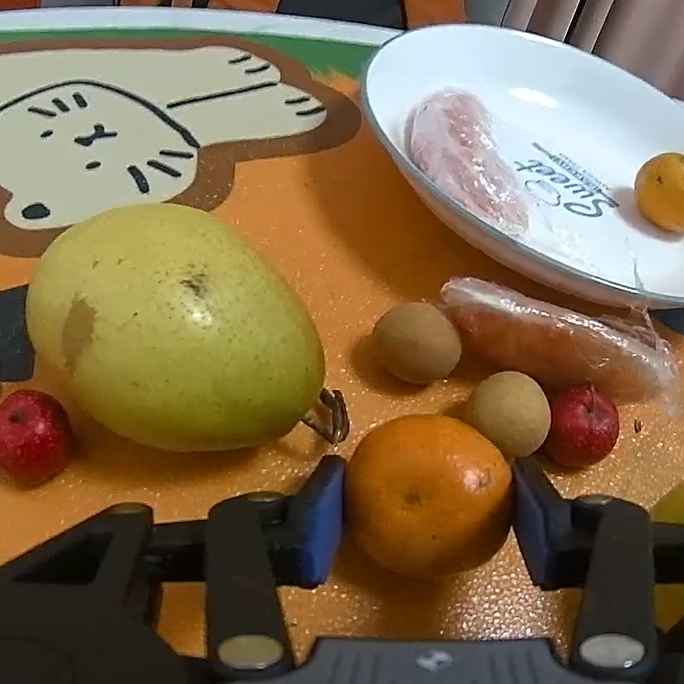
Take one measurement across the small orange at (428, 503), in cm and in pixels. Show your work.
Physical size ≈ 3.8 cm
Endpoints: (428, 414), (428, 577)
Apparent size = 577 - 414 = 163 px
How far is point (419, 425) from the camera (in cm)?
14.0
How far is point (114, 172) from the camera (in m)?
0.223
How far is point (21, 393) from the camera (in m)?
0.135
